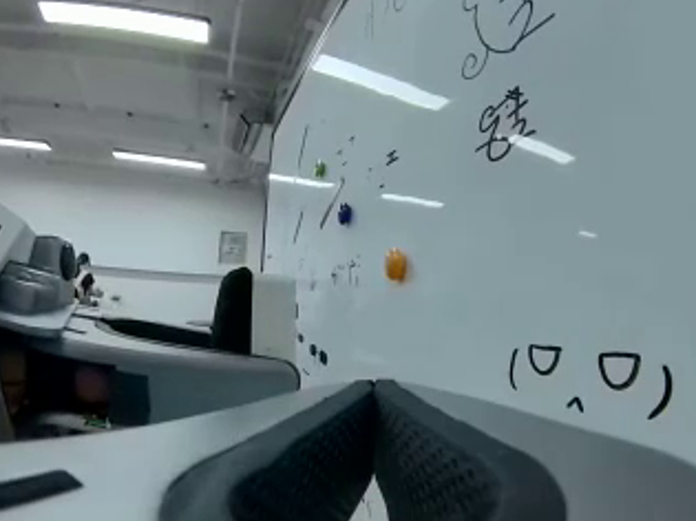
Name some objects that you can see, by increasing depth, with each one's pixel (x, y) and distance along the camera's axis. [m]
- grey desk: [184, 383]; 0.102 m
- black office chair: [230, 327]; 0.147 m
- ceiling light: [328, 65]; 0.607 m

